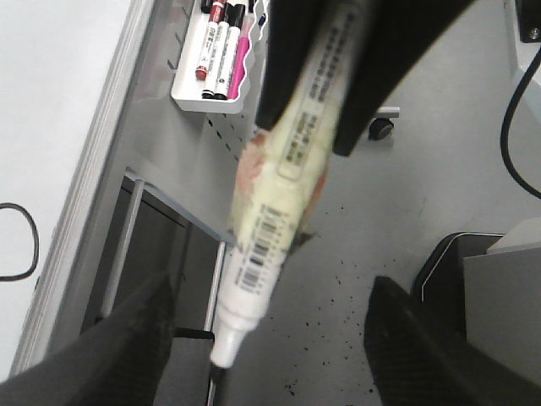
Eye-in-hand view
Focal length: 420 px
more distant: the spot at pixel (x=144, y=284) or the spot at pixel (x=37, y=71) ... the spot at pixel (x=37, y=71)
the spot at pixel (x=397, y=103)–the spot at pixel (x=434, y=216) distance ... 34.2 centimetres
dist the spot at pixel (x=389, y=125) to the spot at pixel (x=37, y=71) ... 94.7 centimetres
measured distance the spot at pixel (x=20, y=179) to the spot at pixel (x=442, y=140) ... 103.8 centimetres
the spot at pixel (x=20, y=179) z distance from camera ... 27.9 centimetres
camera depth of the spot at pixel (x=434, y=216) ... 103.3 centimetres
the spot at pixel (x=389, y=125) camera range ... 110.9 centimetres
camera range to the spot at pixel (x=442, y=140) ... 110.5 centimetres
